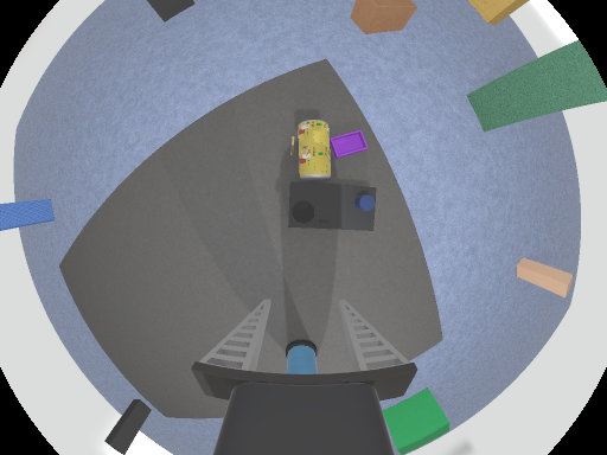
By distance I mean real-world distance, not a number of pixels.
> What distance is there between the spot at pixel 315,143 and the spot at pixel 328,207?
approximately 13 cm
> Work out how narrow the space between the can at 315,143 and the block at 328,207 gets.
approximately 1 cm
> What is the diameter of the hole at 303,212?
approximately 5 cm
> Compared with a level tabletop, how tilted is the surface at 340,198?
approximately 0 degrees
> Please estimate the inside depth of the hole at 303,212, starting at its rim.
approximately 2 cm
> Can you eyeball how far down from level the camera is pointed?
approximately 82 degrees
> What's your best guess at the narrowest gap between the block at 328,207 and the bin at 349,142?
approximately 6 cm
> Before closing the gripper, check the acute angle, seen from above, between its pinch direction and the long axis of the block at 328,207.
approximately 3 degrees
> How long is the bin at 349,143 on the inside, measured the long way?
approximately 7 cm
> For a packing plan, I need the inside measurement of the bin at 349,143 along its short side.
approximately 4 cm
